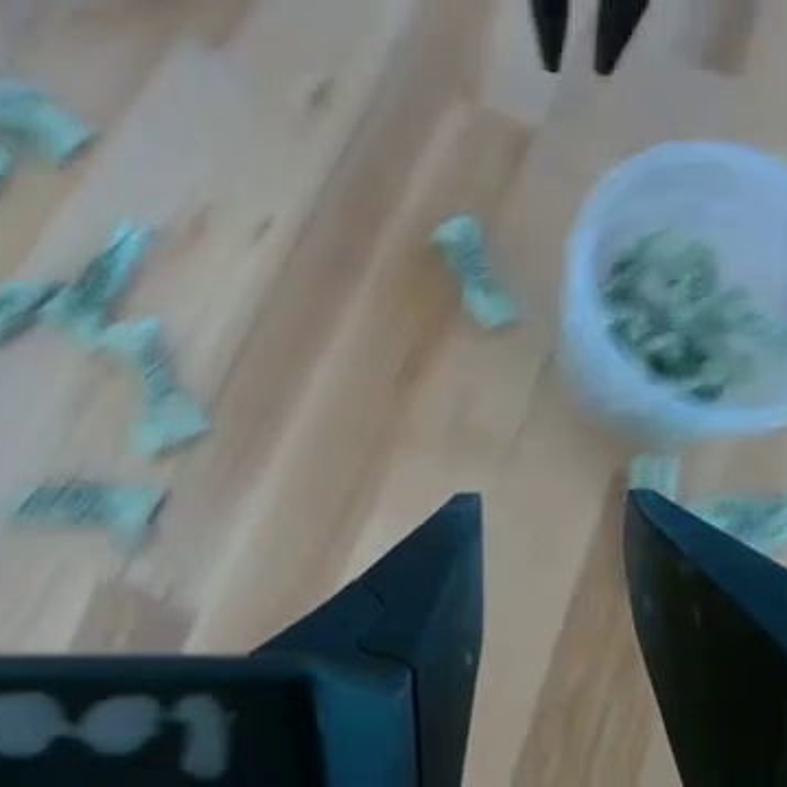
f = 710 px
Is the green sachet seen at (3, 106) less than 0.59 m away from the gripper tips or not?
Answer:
yes
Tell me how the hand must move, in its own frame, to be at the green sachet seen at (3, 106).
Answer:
left by 0.224 m, up by 0.072 m and forward by 0.231 m
